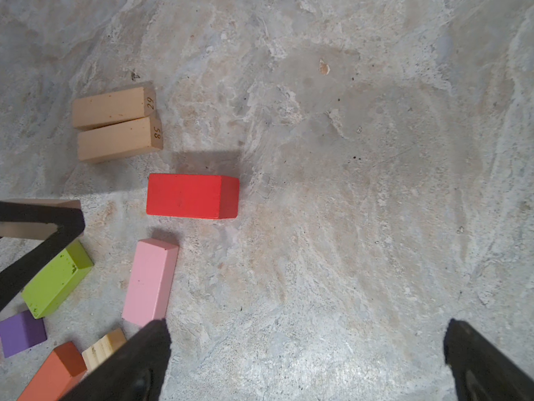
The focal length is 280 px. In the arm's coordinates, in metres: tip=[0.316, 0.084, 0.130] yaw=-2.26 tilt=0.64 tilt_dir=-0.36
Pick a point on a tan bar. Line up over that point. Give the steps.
Tan bar: at (111, 108)
Going straight down, the gripper lands at: (340, 268)
Offset right in the image ≈ -0.193 m
Offset up in the image ≈ 0.123 m
Image right, in the arm's axes = (cos(yaw), sin(yaw)) = (cos(-2.26), sin(-2.26)) = (-0.636, -0.772)
Image up, in the arm's axes = (-sin(yaw), cos(yaw)) = (0.772, -0.636)
Move = offset right × image right + offset up × image up = -0.193 × (-0.636, -0.772) + 0.123 × (0.772, -0.636) = (0.218, 0.071) m
Goal = tip + move = (0.316, 0.084) + (0.218, 0.071) = (0.534, 0.155) m
Length of the move = √(0.218² + 0.071²) = 0.229 m
Already lined up (within 0.02 m)? 0.229 ≥ 0.02, so no
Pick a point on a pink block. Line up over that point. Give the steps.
Pink block: at (144, 305)
Going straight down, the gripper lands at: (340, 268)
Offset right in the image ≈ -0.153 m
Offset up in the image ≈ -0.029 m
Image right, in the arm's axes = (cos(yaw), sin(yaw)) = (cos(-2.26), sin(-2.26)) = (-0.636, -0.772)
Image up, in the arm's axes = (-sin(yaw), cos(yaw)) = (0.772, -0.636)
Move = offset right × image right + offset up × image up = -0.153 × (-0.636, -0.772) + (-0.029) × (0.772, -0.636) = (0.075, 0.137) m
Goal = tip + move = (0.316, 0.084) + (0.075, 0.137) = (0.391, 0.221) m
Length of the move = √(0.075² + 0.137²) = 0.156 m
Already lined up (within 0.02 m)? 0.156 ≥ 0.02, so no
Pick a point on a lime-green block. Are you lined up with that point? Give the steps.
Lime-green block: at (55, 281)
Going straight down, the gripper lands at: (340, 268)
Offset right in the image ≈ -0.244 m
Offset up in the image ≈ -0.015 m
Image right, in the arm's axes = (cos(yaw), sin(yaw)) = (cos(-2.26), sin(-2.26)) = (-0.636, -0.772)
Image up, in the arm's axes = (-sin(yaw), cos(yaw)) = (0.772, -0.636)
Move = offset right × image right + offset up × image up = -0.244 × (-0.636, -0.772) + (-0.015) × (0.772, -0.636) = (0.144, 0.198) m
Goal = tip + move = (0.316, 0.084) + (0.144, 0.198) = (0.460, 0.282) m
Length of the move = √(0.144² + 0.198²) = 0.245 m
Lined up (within 0.02 m)? 0.245 ≥ 0.02, so no
